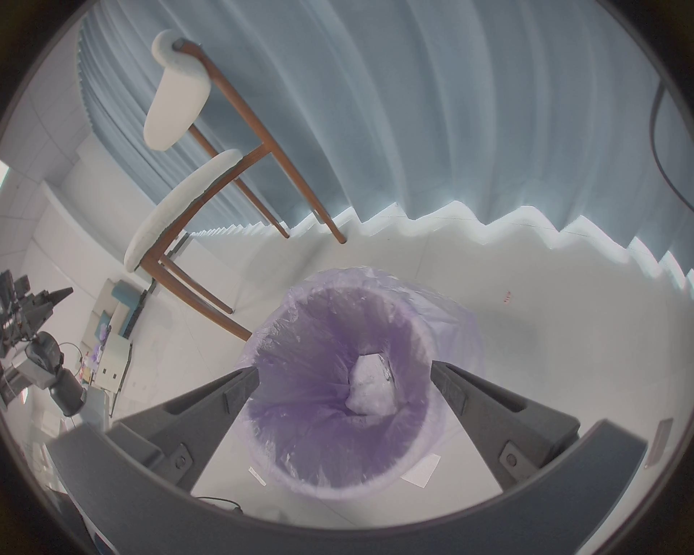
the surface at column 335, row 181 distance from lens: 62 centimeters
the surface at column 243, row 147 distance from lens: 54 centimeters
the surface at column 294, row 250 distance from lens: 78 centimeters
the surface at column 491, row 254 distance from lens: 40 centimeters
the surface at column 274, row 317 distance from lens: 24 centimeters
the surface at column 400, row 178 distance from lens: 43 centimeters
